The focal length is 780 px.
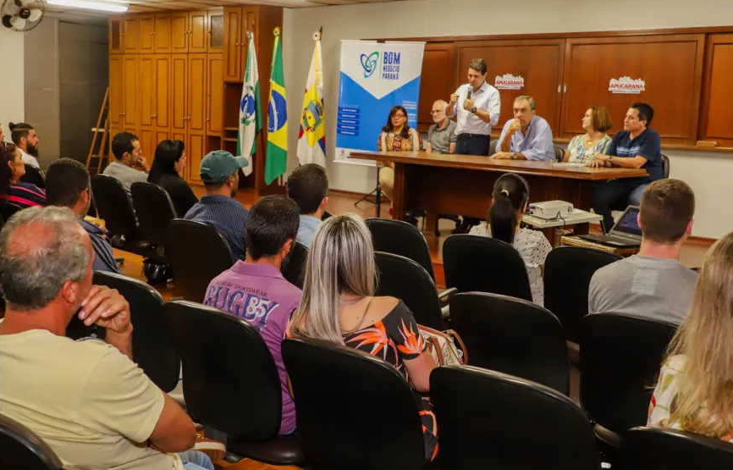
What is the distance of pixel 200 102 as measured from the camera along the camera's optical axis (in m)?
12.1

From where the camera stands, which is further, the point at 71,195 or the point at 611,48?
the point at 611,48

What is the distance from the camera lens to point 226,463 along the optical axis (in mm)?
3037

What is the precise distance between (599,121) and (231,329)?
578 cm

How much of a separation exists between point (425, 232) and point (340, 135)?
3.15 meters

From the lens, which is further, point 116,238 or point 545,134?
point 545,134

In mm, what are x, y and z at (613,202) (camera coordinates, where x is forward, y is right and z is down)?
(6821, 2135, -280)

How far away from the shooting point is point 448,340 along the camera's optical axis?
8.09 ft

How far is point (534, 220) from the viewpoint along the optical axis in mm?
5136

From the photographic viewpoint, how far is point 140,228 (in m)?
5.38

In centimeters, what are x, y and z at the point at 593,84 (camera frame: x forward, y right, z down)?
(891, 258, -171)

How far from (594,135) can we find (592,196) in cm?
78

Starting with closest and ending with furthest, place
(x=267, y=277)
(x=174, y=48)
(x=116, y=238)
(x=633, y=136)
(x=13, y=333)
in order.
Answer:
(x=13, y=333)
(x=267, y=277)
(x=116, y=238)
(x=633, y=136)
(x=174, y=48)

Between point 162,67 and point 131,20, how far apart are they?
3.66ft

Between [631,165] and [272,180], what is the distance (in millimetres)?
5937

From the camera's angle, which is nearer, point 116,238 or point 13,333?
point 13,333

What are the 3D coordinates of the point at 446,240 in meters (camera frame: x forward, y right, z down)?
(3.70, 0.38, 0.02)

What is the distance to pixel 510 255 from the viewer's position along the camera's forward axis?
3417 millimetres

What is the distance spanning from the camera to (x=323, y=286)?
2.21 meters

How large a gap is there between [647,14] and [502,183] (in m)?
5.55

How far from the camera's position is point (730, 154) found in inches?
324

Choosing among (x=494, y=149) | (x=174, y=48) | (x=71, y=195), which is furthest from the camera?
(x=174, y=48)

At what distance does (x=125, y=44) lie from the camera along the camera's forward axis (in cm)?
1312
